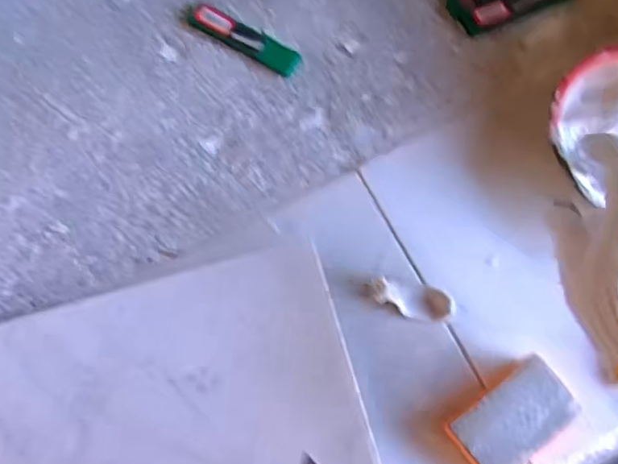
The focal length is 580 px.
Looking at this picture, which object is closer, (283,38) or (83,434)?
(83,434)

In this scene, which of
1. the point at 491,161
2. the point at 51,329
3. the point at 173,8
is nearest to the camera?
the point at 51,329

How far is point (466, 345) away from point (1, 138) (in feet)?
1.46

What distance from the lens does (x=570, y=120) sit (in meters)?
0.49

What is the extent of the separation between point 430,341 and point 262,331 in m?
0.14

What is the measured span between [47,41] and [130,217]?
0.20 metres

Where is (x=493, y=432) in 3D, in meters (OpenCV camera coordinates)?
(0.141, 0.153, 0.423)

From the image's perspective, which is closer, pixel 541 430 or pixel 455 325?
pixel 541 430

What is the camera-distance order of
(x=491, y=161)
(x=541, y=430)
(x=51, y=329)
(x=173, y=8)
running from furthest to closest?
(x=173, y=8), (x=491, y=161), (x=51, y=329), (x=541, y=430)

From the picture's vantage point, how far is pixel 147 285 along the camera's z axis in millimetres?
489

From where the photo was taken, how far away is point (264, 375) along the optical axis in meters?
0.45

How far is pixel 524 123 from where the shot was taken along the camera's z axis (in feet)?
1.79

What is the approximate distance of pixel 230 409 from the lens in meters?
0.45

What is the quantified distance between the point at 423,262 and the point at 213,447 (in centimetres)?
23.1

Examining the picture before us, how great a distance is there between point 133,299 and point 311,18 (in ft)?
1.04

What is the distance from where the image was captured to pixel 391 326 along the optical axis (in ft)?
1.59

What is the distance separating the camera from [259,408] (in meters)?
0.44

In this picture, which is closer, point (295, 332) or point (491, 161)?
point (295, 332)

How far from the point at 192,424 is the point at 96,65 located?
34.6cm

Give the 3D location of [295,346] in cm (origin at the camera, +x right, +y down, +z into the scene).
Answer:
(-1.0, 9.1, 45.2)

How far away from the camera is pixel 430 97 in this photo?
0.56 m

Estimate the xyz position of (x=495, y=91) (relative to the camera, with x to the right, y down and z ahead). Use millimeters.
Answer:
(178, -132, 560)

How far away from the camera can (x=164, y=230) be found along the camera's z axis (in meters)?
0.52
